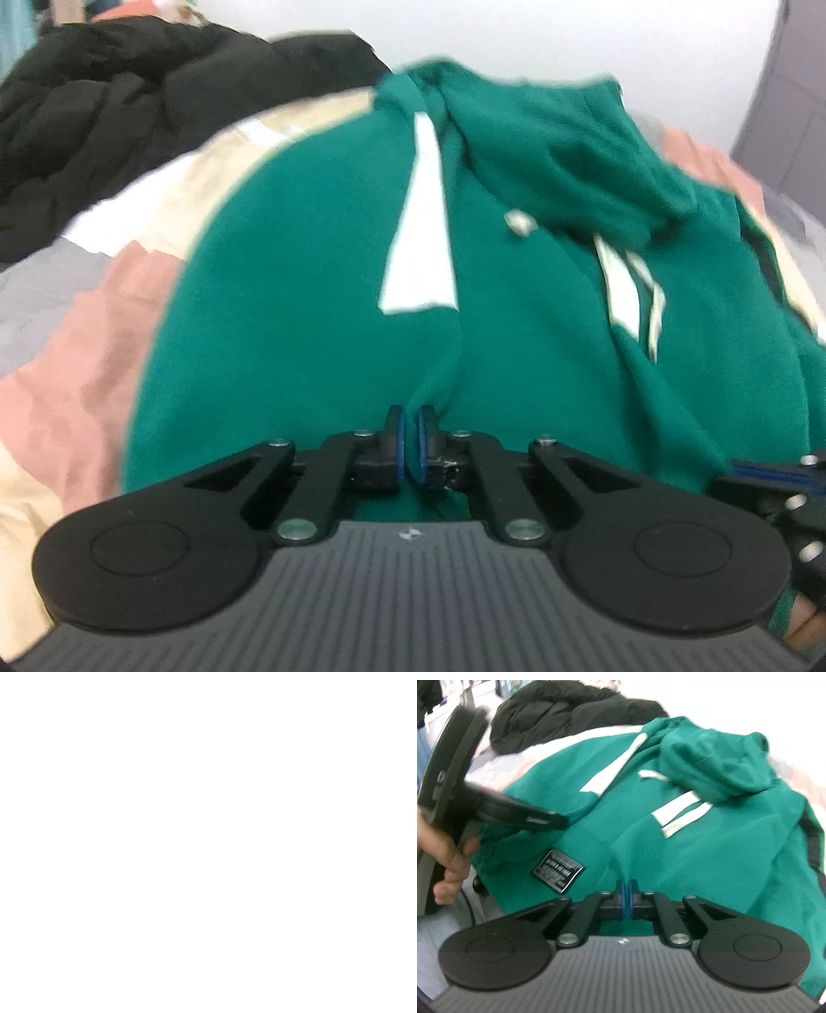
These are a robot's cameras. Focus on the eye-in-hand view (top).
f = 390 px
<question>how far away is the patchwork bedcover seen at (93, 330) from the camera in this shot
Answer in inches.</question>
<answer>Somewhere near 6.7 in.</answer>
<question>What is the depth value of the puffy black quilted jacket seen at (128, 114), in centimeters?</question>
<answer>About 27.8 cm.</answer>
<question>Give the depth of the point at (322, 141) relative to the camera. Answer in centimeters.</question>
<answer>Looks like 28.3 cm.</answer>
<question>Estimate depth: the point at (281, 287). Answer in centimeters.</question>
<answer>Approximately 19.8 cm.</answer>
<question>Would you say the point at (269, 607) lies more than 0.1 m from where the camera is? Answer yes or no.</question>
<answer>no</answer>
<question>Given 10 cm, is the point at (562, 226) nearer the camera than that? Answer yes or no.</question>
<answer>no</answer>
